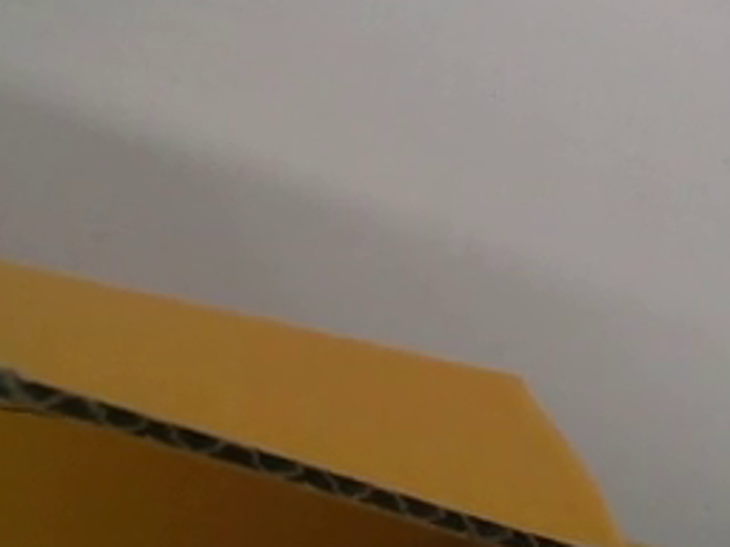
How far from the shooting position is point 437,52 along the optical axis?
0.25 meters

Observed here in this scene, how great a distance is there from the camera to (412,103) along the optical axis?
244 mm

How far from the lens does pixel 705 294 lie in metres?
0.24

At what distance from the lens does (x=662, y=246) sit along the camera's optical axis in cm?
24.6

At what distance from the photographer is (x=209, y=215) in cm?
22.1

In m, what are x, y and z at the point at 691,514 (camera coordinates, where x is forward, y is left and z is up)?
(0.221, -0.066, -0.049)

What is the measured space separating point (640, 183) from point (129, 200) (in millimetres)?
112

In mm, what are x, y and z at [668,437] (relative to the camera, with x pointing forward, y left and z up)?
(227, -63, -34)

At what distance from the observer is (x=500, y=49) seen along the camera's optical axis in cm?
25.6

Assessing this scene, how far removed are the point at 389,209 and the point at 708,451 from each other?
84 mm

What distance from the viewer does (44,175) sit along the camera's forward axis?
216 mm

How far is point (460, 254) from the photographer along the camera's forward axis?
232 mm

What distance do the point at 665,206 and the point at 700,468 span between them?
61 millimetres

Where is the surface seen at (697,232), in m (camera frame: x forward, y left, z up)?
(0.250, -0.077, 0.009)

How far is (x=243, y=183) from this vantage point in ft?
0.74

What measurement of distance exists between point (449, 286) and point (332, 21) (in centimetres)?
6.6

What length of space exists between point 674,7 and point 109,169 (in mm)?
148
